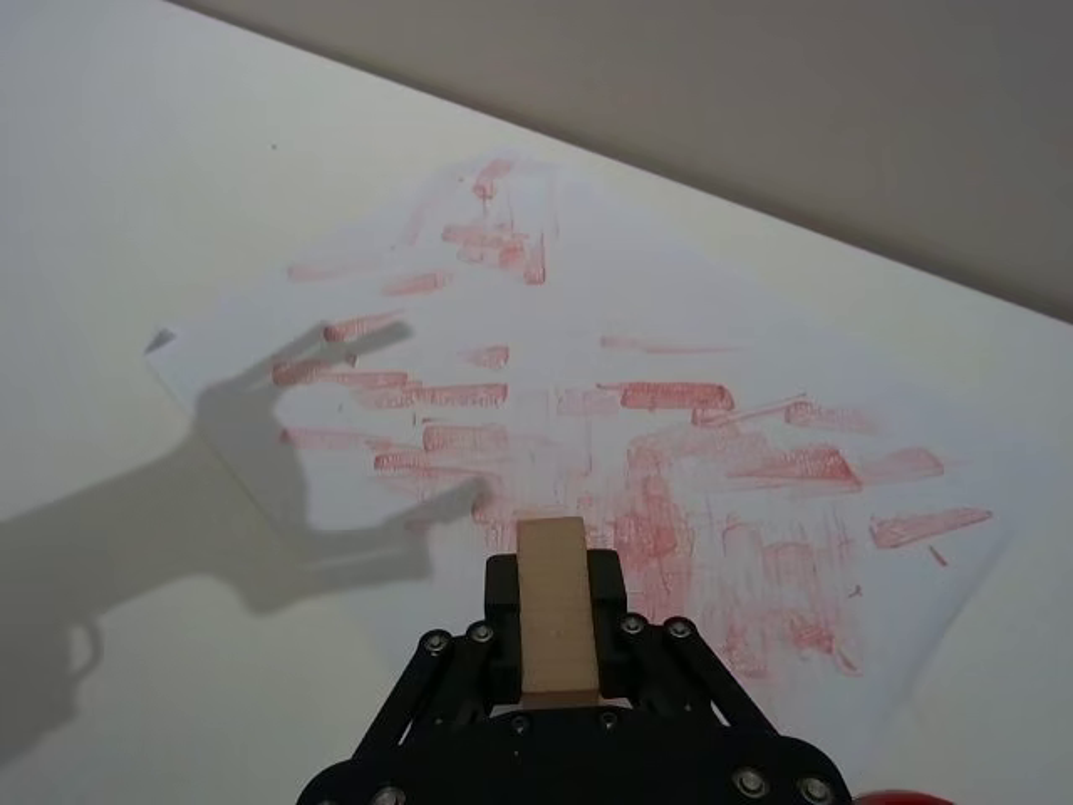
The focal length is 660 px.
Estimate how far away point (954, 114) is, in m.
0.24
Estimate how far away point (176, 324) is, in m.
0.28
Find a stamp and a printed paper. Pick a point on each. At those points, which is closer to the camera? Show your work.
Stamp: at (555, 602), depth: about 15.1 cm
Printed paper: at (555, 363), depth: about 26.4 cm
Compare the depths: 15.1 < 26.4
Closer: stamp
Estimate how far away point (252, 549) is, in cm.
22.1
